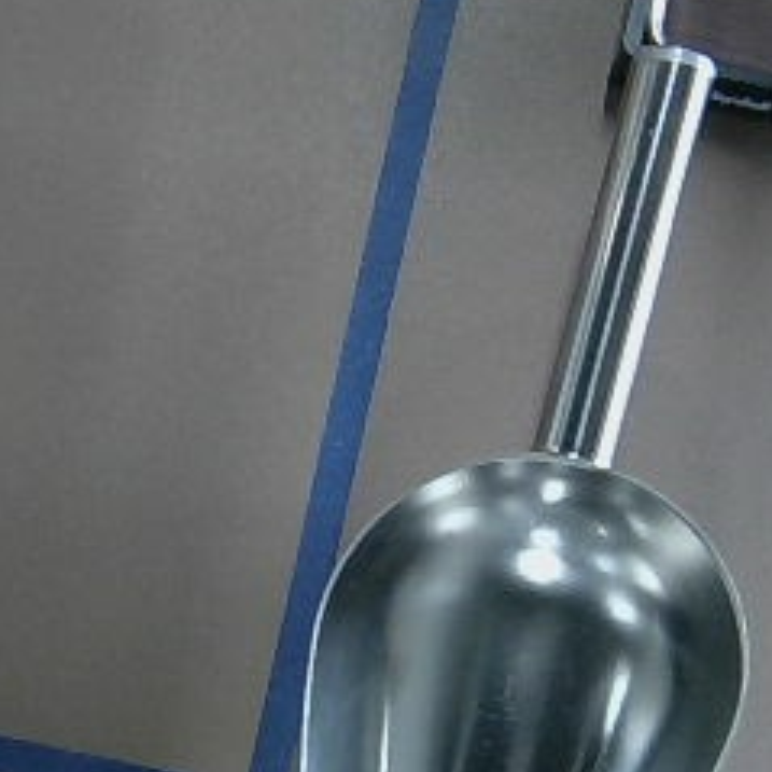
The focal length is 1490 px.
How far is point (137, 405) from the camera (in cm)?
38.1
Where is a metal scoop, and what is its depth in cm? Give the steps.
Pixel: (524, 692)
Edges: (398, 504), (741, 619)
Span in pixels = sqrt((741 - 398)^2 + (619 - 504)^2) = 362 px
Physical span ≈ 8.1 cm
Distance from the camera = focal length * physical span / span in pixels = 1490 * 8.1 / 362 = 33.3 cm
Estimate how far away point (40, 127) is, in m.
0.39
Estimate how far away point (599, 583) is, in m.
0.34
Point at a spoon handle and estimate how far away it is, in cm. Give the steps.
Pixel: (673, 79)
Edges: (573, 455), (678, 49)
Span in pixels = sqrt((678 - 573)^2 + (455 - 49)^2) = 419 px
Physical span ≈ 9.2 cm
Distance from the camera = focal length * physical span / span in pixels = 1490 * 9.2 / 419 = 32.7 cm
